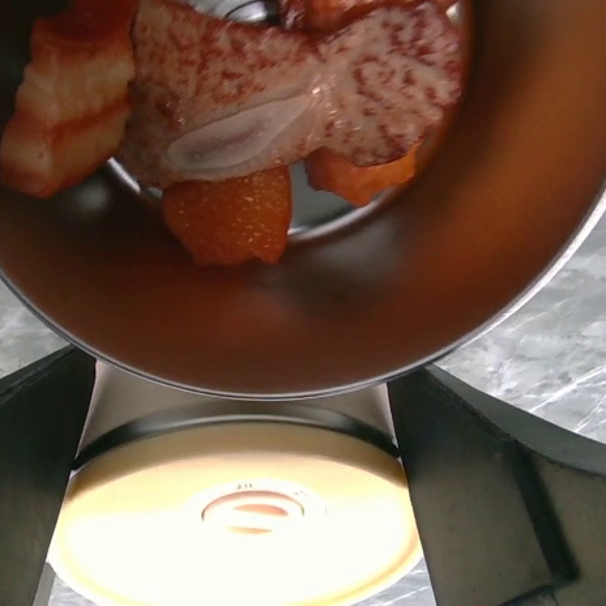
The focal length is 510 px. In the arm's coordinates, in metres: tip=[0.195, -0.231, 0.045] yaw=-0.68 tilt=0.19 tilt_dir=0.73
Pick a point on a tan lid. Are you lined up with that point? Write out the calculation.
Tan lid: at (229, 513)
Spot straight below the gripper: (240, 356)
Gap right in the image ≈ -0.004 m
Gap up in the image ≈ -0.029 m
Image right, in the arm's axes = (cos(yaw), sin(yaw)) = (cos(-0.68), sin(-0.68)) = (0.778, -0.629)
Image up, in the arm's axes = (-sin(yaw), cos(yaw)) = (0.629, 0.778)
Move = gap right × image right + gap up × image up = -0.004 × (0.778, -0.629) + (-0.029) × (0.629, 0.778) = (-0.021, -0.020) m
New position = tip + move = (0.195, -0.231) + (-0.021, -0.020) = (0.174, -0.251) m
Length of the move = √((-0.021)² + (-0.020)²) = 0.029 m
Lined up (within 0.02 m)? 0.029 ≥ 0.02, so no
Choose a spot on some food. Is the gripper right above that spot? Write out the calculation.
Food: at (229, 221)
Spot straight below the gripper: (240, 356)
Gap right in the image ≈ -0.002 m
Gap up in the image ≈ 0.038 m
Image right, in the arm's axes = (cos(yaw), sin(yaw)) = (cos(-0.68), sin(-0.68)) = (0.778, -0.629)
Image up, in the arm's axes = (-sin(yaw), cos(yaw)) = (0.629, 0.778)
Move = gap right × image right + gap up × image up = -0.002 × (0.778, -0.629) + 0.038 × (0.629, 0.778) = (0.022, 0.031) m
New position = tip + move = (0.195, -0.231) + (0.022, 0.031) = (0.217, -0.200) m
Length of the move = √(0.022² + 0.031²) = 0.038 m
Lined up (within 0.02 m)? 0.038 ≥ 0.02, so no
